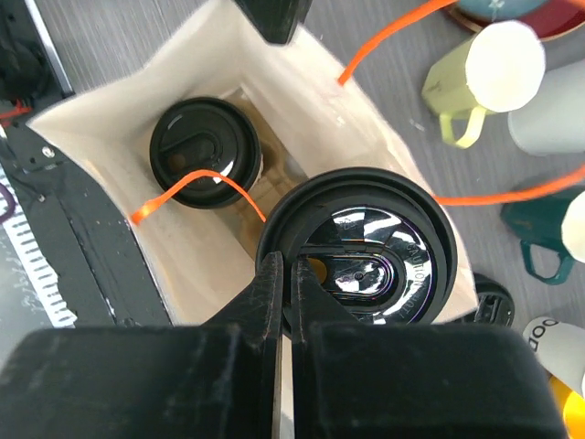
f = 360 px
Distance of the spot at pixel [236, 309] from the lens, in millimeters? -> 85
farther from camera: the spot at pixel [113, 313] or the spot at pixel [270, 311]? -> spot at pixel [113, 313]
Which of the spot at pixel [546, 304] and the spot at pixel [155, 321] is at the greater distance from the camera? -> spot at pixel [546, 304]
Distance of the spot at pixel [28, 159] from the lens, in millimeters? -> 389
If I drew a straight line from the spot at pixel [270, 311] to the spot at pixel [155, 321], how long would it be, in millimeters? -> 406
